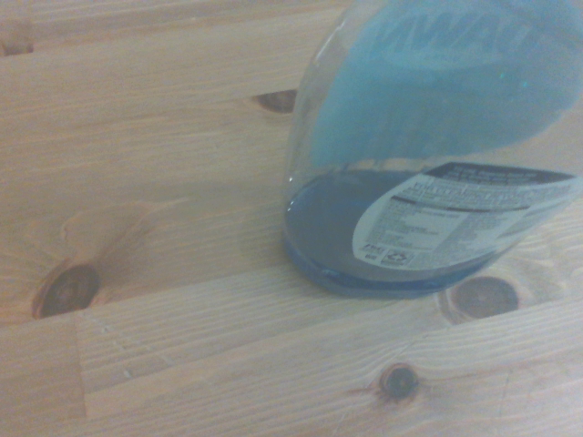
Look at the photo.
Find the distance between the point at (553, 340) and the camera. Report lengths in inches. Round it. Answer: roughly 10 in
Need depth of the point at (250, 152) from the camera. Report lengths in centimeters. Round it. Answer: roughly 28 cm
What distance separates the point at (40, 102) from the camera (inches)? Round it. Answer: roughly 11 in
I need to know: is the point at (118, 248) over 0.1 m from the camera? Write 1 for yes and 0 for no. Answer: 1
